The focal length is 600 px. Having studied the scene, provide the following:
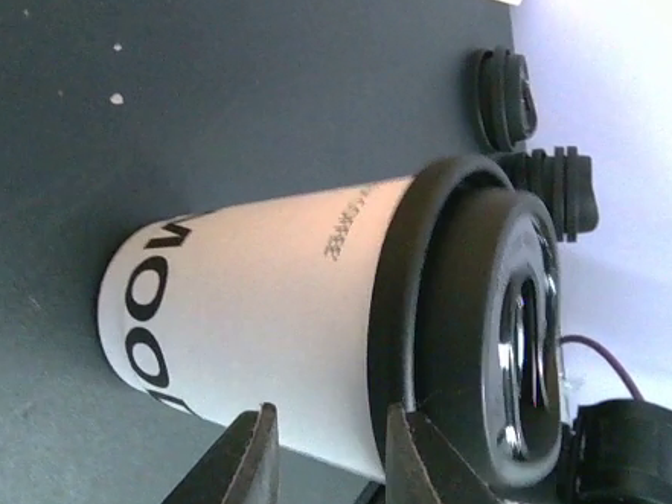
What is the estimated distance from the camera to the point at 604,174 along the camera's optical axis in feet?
2.096

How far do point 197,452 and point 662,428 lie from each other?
0.312 meters

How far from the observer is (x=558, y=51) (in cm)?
62.2

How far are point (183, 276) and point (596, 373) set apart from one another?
656 millimetres

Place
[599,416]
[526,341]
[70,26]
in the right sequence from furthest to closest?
[599,416] > [70,26] > [526,341]

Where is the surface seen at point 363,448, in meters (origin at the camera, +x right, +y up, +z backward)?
(0.006, -0.040, -0.124)

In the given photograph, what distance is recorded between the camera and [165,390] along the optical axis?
17.0 centimetres

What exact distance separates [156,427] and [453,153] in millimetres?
311

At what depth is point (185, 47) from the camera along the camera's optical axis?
0.219m

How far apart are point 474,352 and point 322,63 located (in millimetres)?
217

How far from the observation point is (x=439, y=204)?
129mm

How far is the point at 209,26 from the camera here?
0.230m

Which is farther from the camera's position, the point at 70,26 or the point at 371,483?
the point at 371,483

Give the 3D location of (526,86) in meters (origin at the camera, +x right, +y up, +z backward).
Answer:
(0.161, 0.140, -0.502)

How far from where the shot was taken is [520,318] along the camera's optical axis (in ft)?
0.471

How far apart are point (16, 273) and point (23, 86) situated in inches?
2.10

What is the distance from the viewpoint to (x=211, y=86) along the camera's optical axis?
0.758 feet

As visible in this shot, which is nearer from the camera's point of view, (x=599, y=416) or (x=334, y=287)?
(x=334, y=287)

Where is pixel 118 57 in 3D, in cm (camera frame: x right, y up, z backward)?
(-7.2, 6.4, -19.4)

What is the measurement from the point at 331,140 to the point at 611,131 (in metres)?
0.437

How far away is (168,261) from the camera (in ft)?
0.540

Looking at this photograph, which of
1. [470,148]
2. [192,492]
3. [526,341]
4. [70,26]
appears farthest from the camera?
[470,148]

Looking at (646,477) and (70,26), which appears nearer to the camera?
(70,26)
